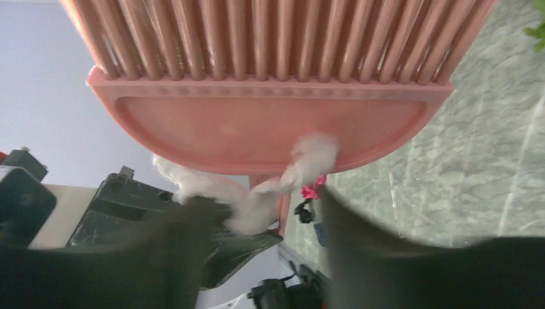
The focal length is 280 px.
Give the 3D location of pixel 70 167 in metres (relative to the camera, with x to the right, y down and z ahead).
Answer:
(-0.531, 0.037, 0.707)

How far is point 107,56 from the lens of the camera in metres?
0.081

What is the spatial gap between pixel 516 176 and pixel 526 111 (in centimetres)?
4.8

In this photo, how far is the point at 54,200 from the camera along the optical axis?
181mm

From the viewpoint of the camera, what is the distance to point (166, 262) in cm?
10.2

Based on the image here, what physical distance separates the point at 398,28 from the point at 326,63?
22 mm

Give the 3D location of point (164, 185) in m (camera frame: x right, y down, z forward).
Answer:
(-0.312, 0.090, 0.770)

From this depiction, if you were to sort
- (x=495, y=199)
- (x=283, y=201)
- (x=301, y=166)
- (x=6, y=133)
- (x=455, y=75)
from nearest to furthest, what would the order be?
(x=301, y=166) → (x=283, y=201) → (x=495, y=199) → (x=455, y=75) → (x=6, y=133)

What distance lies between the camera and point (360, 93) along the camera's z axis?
91 millimetres

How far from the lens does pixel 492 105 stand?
0.219 meters

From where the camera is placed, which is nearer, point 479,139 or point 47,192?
point 47,192

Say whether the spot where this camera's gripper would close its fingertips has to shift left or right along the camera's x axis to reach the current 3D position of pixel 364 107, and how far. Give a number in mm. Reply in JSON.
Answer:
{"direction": "right", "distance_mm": 37}

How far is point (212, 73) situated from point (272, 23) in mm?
24

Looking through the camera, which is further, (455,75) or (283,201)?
(455,75)

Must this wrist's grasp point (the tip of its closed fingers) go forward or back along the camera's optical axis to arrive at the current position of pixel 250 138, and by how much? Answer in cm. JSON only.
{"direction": "back", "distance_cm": 3.8}

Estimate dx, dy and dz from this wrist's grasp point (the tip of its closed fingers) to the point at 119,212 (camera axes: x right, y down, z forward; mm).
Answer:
(-97, 20, 31)

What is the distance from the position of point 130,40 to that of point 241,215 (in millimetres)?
110

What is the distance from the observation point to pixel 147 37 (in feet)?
0.258

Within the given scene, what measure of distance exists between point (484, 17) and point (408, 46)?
0.78 inches

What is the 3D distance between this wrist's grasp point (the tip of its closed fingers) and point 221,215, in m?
0.042

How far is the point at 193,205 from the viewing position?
5.18 inches

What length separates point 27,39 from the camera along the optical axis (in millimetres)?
687

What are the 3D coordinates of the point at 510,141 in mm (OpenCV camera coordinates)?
(177, -9, 210)

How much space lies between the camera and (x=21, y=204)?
0.526 ft

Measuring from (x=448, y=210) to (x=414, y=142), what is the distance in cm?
7.7

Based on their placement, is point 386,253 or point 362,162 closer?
point 386,253

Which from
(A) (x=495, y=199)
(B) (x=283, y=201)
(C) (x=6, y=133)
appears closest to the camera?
(B) (x=283, y=201)
